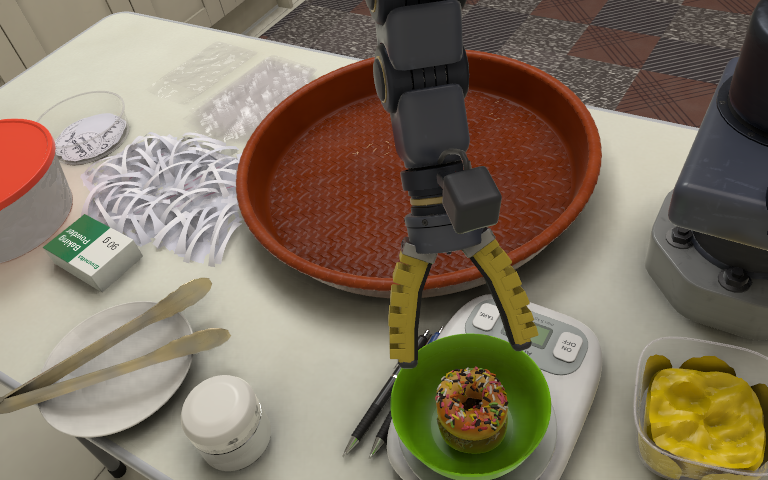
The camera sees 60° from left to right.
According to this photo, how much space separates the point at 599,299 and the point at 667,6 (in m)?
2.021

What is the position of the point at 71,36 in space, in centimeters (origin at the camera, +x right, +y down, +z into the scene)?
(-89.5, -58.3, 189.0)

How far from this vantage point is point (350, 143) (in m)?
0.832

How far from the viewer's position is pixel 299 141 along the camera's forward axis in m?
0.848

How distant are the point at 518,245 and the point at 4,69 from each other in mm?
1630

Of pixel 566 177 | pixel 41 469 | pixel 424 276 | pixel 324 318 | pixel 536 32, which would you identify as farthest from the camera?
pixel 536 32

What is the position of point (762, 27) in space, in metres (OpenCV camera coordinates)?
(0.255, -0.143, 0.445)

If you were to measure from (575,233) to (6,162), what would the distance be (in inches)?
25.43

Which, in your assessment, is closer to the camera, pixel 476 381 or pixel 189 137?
pixel 476 381

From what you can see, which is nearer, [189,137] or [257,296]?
[257,296]

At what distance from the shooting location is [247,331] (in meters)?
0.653

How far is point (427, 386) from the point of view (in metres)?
0.527

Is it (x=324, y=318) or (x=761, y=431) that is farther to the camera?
(x=324, y=318)

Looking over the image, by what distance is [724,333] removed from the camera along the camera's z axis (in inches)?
22.80

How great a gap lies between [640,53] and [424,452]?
1.954 m

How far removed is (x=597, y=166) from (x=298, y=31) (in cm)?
204.7

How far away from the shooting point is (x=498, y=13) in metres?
2.401

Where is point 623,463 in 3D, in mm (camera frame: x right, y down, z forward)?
(186, 174, 514)

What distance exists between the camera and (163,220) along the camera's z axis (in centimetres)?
77.7

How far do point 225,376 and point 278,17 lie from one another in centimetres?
232.0

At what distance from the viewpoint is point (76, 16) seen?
6.186 feet

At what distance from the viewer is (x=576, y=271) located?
0.648 m

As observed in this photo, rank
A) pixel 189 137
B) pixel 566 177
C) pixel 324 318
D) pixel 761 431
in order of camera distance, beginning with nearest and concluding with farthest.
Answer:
1. pixel 761 431
2. pixel 324 318
3. pixel 566 177
4. pixel 189 137
